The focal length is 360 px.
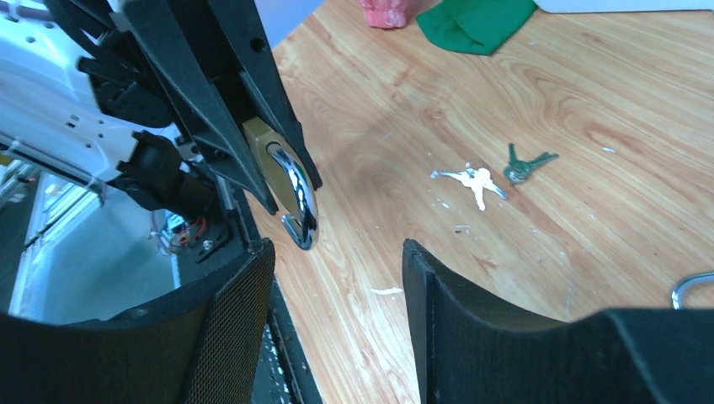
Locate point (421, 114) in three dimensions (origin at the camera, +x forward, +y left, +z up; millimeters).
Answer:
(446, -83, 105)

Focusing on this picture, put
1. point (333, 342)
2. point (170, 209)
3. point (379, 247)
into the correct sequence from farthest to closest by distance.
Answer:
point (170, 209) → point (379, 247) → point (333, 342)

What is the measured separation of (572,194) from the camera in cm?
31.8

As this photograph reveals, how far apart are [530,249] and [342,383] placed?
0.213 m

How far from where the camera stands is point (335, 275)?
1.324ft

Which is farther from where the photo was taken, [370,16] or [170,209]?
[370,16]

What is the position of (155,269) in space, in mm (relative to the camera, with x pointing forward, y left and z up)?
(570, 314, -111)

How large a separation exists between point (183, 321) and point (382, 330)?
30.2 centimetres

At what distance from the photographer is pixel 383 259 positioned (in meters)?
0.383

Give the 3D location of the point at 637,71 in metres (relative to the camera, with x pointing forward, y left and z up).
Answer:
(0.338, -0.268, 0.121)

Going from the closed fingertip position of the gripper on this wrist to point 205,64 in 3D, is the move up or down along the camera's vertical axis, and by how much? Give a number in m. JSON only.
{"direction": "up", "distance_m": 0.095}

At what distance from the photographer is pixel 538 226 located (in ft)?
1.053

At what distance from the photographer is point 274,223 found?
19.25 inches

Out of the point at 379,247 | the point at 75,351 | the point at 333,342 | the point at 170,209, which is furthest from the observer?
the point at 170,209

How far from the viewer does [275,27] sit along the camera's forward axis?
731 mm

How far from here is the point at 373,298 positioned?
0.369 m

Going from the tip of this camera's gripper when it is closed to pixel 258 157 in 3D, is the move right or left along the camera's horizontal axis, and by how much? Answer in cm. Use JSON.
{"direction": "left", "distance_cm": 4.0}

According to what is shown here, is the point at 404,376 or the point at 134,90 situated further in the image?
the point at 404,376

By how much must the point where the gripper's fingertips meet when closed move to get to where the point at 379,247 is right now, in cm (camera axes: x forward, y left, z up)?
(24.3, -3.3, -3.1)

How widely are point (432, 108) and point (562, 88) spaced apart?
140 mm

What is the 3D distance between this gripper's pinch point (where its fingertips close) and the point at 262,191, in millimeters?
56

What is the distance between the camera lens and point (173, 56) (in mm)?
178

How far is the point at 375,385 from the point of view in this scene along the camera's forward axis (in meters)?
0.328

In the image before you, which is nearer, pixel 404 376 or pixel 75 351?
pixel 75 351

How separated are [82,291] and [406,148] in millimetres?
638

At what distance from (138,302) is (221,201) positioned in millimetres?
203

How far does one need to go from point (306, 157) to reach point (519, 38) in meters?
0.370
